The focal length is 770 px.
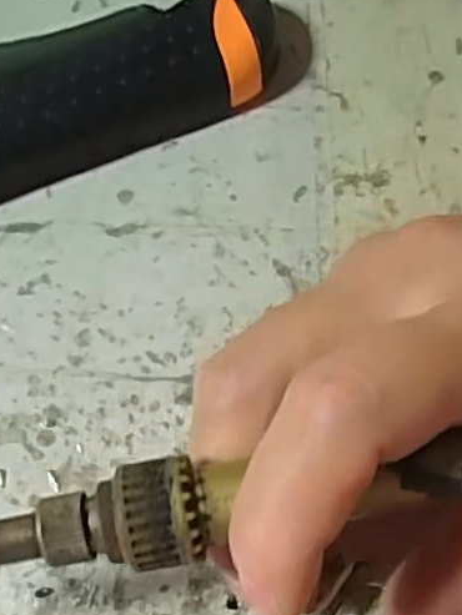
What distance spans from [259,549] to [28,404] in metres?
0.10

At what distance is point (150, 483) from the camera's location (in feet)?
0.42

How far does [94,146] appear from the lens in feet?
0.78

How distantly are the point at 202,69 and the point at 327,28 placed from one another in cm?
5.5

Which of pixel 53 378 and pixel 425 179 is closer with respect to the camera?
pixel 53 378

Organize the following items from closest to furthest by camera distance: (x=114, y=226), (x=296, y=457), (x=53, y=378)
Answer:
(x=296, y=457) → (x=53, y=378) → (x=114, y=226)

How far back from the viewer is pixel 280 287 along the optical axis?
222 millimetres

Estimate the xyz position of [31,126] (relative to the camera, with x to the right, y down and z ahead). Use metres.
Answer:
(-0.056, -0.049, 0.228)

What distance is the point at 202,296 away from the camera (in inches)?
8.68

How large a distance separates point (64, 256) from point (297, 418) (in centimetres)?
12.7

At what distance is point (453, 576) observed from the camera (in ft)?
0.49

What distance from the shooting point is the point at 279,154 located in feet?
0.81

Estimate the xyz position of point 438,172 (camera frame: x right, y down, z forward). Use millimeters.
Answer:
(63, -40, 243)

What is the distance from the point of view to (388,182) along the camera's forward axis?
240 millimetres

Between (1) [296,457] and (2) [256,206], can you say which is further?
(2) [256,206]

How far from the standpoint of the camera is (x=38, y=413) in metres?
0.20

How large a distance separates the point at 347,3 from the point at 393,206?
0.08m

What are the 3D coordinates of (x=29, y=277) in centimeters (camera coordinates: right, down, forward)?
(-5.7, -0.8, 22.3)

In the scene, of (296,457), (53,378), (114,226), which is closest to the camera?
(296,457)

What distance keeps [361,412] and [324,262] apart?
11.5cm

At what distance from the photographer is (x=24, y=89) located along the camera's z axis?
233 mm

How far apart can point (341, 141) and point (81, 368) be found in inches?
4.25
